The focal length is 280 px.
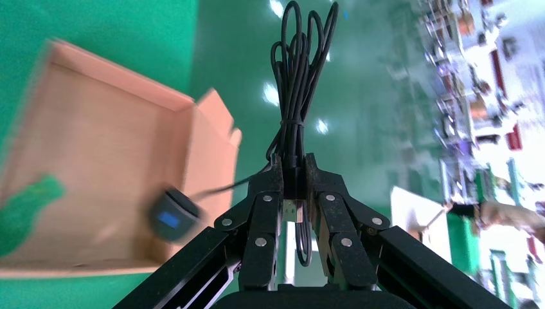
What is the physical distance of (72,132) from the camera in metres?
0.337

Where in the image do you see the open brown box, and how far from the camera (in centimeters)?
[96, 149], 35.3 centimeters

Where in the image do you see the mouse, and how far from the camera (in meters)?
(173, 215), 0.388 meters

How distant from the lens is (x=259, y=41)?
0.618 metres

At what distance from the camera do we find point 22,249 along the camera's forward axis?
0.953ft

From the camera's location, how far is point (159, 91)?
0.396 m

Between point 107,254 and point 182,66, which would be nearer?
point 107,254

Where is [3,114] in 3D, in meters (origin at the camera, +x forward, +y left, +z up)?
(0.293, 0.285, 0.046)

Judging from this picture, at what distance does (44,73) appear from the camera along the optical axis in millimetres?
323

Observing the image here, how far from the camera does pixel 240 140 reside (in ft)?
1.766

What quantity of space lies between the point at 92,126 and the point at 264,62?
0.379 metres

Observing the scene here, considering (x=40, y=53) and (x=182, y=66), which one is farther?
(x=182, y=66)

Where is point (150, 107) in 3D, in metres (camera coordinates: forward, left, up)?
(0.414, 0.183, 0.075)

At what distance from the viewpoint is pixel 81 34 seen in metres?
0.356

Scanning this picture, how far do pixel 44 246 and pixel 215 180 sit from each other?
0.235 meters

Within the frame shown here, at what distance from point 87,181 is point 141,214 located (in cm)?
8.0

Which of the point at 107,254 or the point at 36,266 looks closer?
the point at 36,266

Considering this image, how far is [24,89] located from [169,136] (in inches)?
6.82

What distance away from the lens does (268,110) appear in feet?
2.002
